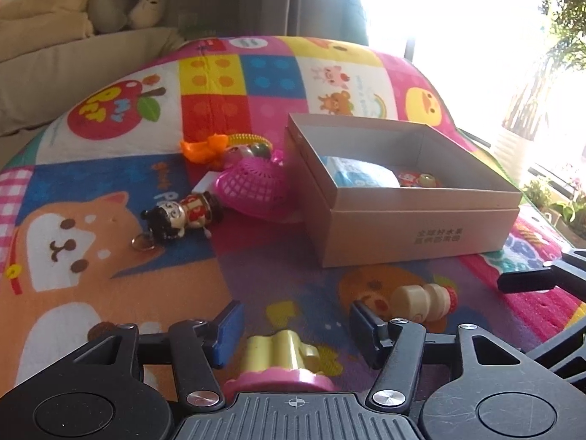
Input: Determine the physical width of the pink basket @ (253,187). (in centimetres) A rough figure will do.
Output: 7 centimetres
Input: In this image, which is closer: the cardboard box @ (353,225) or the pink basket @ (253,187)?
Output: the cardboard box
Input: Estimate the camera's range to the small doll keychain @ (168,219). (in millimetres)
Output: 235 millimetres
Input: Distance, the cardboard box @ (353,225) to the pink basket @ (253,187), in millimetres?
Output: 102 millimetres
